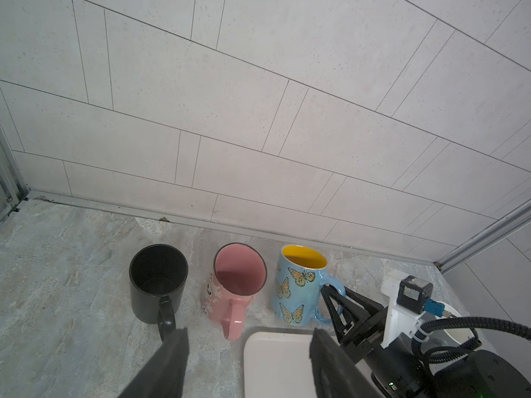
In standard image pixel coordinates, would the check x(the black mug at pixel <158, 267>) < x(the pink mug at pixel <238, 274>) pass?
yes
Swiping the handle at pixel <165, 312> away from the gripper: left or right, from the camera's view?
left
A mislabeled point sits on the black mug at pixel <158, 267> although it was supposed to mark the pink mug at pixel <238, 274>. Is the mistake an offset to the right or left?
left
